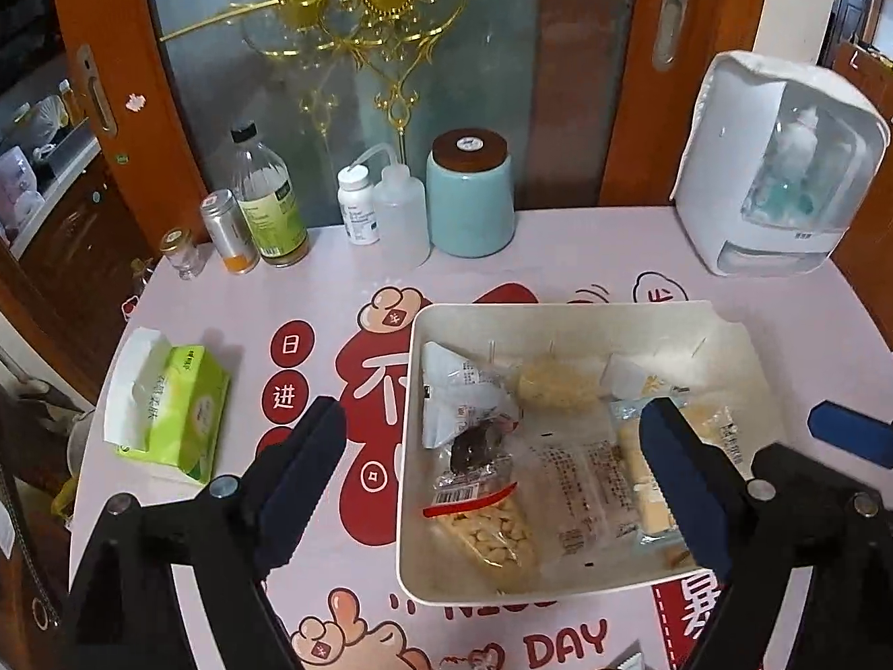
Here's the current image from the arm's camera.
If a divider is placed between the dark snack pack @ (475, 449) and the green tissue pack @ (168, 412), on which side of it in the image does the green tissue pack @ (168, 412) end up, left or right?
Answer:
left
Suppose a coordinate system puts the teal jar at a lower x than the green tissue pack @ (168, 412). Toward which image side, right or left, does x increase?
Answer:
left
